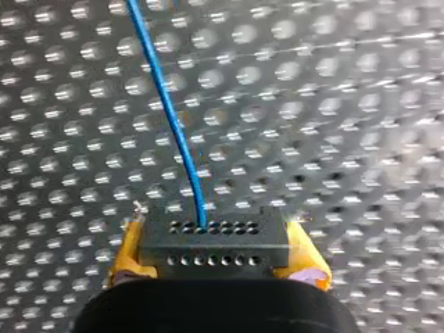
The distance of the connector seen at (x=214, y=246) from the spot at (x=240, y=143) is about 4.8 inches.
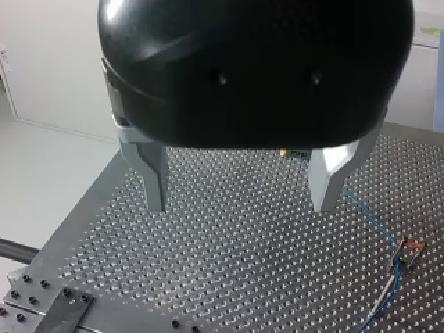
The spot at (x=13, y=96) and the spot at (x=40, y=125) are 7.0 inches apart.
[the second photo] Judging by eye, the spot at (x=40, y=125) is 81.0 inches from the camera.
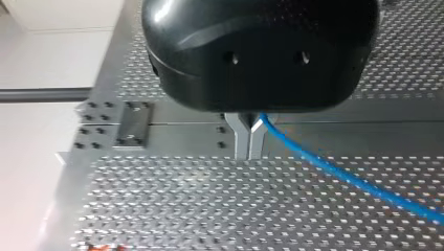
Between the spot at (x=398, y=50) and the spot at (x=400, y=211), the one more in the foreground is the spot at (x=400, y=211).
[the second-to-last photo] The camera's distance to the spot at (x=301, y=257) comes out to 28.0 inches.
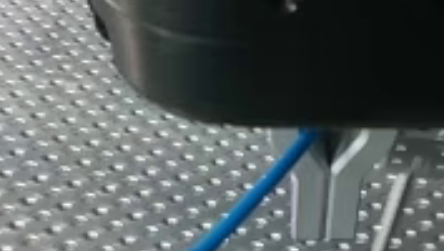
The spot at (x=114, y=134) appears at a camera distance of 19.4 inches.
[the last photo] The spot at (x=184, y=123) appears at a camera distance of 20.0 inches.
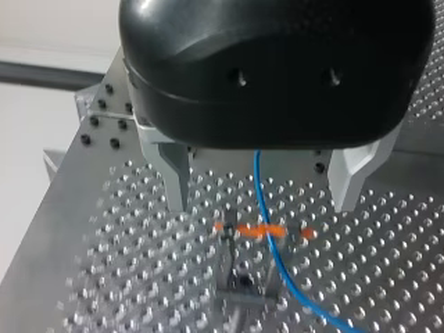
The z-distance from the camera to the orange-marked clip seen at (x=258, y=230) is 6.6 inches.
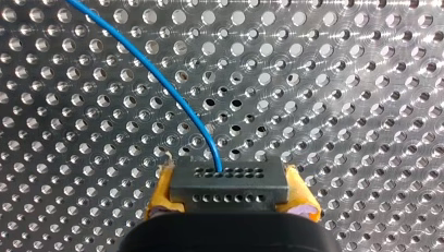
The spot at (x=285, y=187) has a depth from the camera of 4.5 inches.
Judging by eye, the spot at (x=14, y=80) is 9.8 inches from the camera.
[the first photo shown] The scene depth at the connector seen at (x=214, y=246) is 4.4 inches.
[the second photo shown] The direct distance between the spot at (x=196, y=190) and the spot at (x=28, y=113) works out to 60.3 inches.
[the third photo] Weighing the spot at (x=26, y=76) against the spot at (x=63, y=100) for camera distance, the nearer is the spot at (x=63, y=100).
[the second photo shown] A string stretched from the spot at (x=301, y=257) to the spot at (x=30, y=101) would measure 67.2 inches.
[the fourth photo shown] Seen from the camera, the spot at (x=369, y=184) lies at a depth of 18.8 inches.
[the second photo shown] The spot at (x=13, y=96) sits 78.4 inches from the camera.
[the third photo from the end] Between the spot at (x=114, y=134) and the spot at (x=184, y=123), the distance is 1.8 inches.
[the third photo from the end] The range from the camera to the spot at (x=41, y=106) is 20.1 inches.
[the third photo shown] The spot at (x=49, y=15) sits 69.5 inches from the camera.
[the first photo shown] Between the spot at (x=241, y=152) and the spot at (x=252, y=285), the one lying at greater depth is the spot at (x=241, y=152).
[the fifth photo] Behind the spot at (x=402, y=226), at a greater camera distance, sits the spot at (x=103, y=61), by 54.6 inches.
